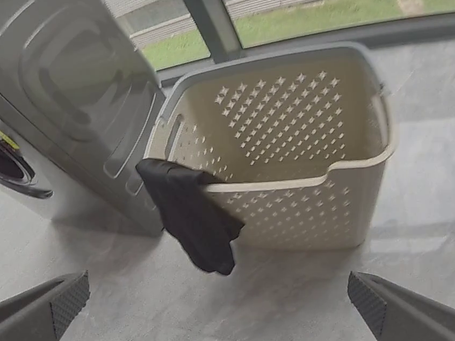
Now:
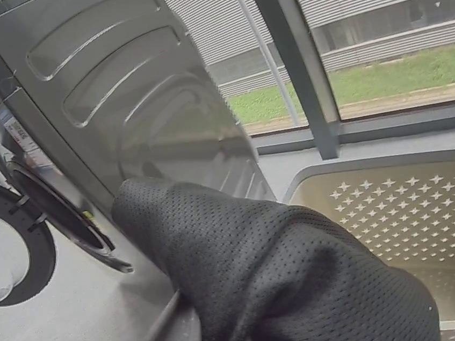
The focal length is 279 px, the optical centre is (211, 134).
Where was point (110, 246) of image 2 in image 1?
[30, 172]
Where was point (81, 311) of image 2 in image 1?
[20, 255]
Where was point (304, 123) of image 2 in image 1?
[207, 53]
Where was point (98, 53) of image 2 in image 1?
out of view
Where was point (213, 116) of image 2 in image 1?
[107, 38]
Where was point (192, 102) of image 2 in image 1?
[88, 29]
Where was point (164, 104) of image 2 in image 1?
[60, 31]
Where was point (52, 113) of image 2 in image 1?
out of view
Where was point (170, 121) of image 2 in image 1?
[67, 46]
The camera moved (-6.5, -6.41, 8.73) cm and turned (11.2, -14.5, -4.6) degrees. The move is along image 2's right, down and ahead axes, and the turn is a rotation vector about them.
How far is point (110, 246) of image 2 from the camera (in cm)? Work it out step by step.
In image 1: (30, 172)
Lens distortion: too large to triangulate
Depth by eye ≈ 53.8 cm
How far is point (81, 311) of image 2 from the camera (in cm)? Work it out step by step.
In image 1: (20, 255)
Lens distortion: too large to triangulate
Depth by eye ≈ 91.5 cm
